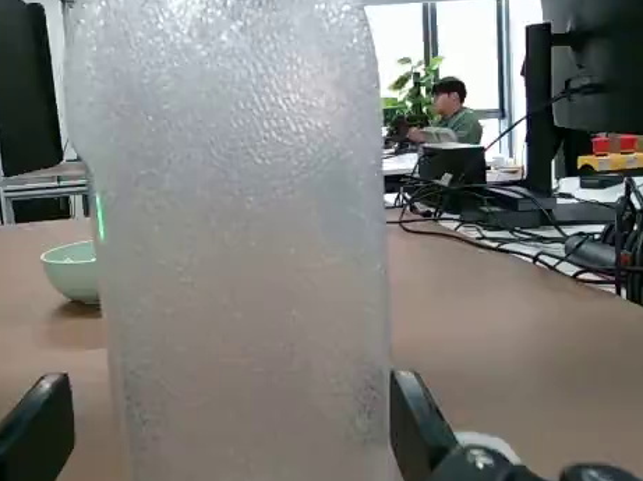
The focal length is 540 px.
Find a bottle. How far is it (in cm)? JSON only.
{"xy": [225, 103], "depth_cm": 12.0}
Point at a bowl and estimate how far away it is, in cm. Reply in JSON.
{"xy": [70, 264], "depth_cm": 56.2}
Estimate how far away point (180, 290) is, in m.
0.125
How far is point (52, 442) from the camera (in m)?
0.126
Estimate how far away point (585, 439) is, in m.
0.290
